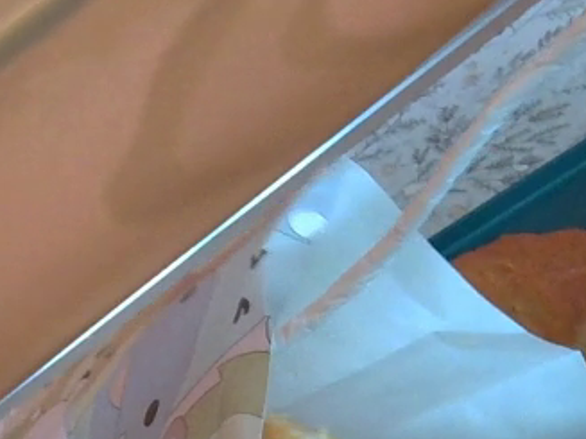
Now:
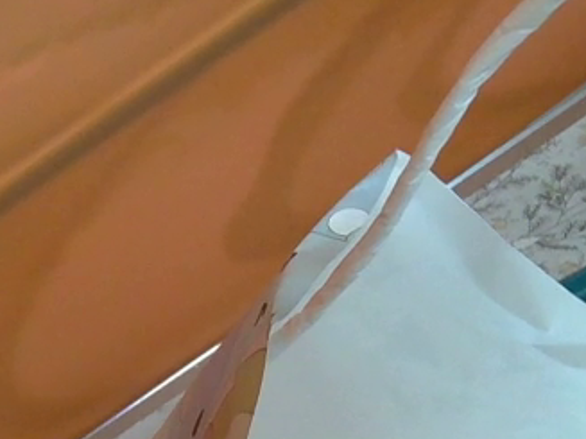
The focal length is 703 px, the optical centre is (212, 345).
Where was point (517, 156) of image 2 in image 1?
[405, 100]
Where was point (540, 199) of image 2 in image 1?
[428, 143]
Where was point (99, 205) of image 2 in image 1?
out of view
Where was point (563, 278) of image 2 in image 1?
[452, 222]
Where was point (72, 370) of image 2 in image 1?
out of view
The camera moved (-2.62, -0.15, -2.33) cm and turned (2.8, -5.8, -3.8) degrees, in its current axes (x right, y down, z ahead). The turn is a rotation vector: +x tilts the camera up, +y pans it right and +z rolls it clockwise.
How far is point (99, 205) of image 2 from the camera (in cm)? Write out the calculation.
Same point in image 1: out of view, so can't triangulate
Estimated depth ~ 47.6 cm
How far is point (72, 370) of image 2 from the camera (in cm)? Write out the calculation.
Same point in image 1: out of view, so can't triangulate
Estimated depth ~ 53.4 cm
